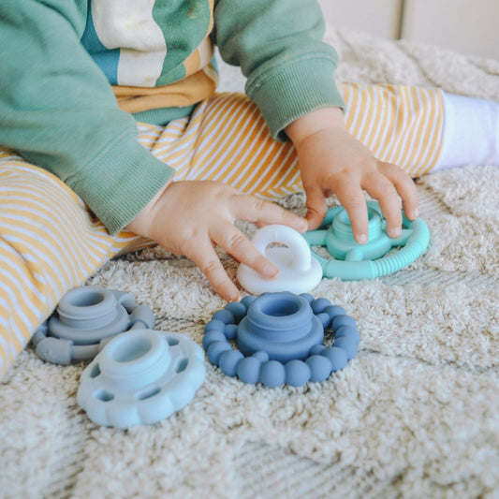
how long is the stacking ring toy located at (x=281, y=338) actually, not in the image
In millimetres, please.
Answer: 95 mm.
